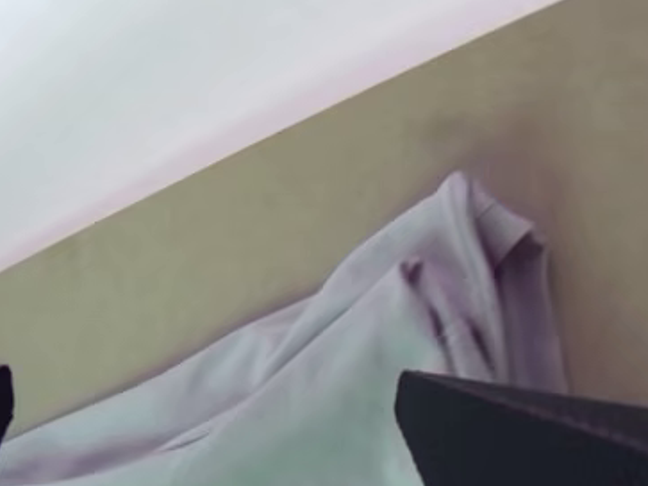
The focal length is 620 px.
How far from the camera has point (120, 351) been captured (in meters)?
0.39

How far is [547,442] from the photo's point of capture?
0.225ft

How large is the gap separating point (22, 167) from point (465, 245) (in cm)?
30.2

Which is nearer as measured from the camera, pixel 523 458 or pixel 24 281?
pixel 523 458

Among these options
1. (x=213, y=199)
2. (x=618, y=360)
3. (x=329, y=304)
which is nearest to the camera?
(x=618, y=360)

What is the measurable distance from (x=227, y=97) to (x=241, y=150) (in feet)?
0.11

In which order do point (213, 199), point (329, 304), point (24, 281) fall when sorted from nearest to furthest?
point (329, 304), point (213, 199), point (24, 281)

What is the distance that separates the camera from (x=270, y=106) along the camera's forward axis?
0.36 meters

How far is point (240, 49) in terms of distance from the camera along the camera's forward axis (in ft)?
1.07

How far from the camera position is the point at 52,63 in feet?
0.98

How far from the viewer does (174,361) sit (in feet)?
1.19

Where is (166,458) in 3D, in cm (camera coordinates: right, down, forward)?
(-8.7, 12.5, 33.0)

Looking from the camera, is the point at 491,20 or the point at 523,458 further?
the point at 491,20

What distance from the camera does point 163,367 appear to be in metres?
0.37

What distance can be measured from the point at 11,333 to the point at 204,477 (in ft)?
0.80

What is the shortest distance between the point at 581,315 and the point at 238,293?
188 millimetres

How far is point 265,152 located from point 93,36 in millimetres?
118

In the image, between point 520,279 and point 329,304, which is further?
point 329,304

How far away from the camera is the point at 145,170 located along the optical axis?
409 millimetres

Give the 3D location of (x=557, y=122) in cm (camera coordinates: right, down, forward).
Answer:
(11.0, -5.4, 26.6)

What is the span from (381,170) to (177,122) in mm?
144

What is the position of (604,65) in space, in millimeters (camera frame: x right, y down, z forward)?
(133, -80, 256)

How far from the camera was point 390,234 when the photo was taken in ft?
0.92
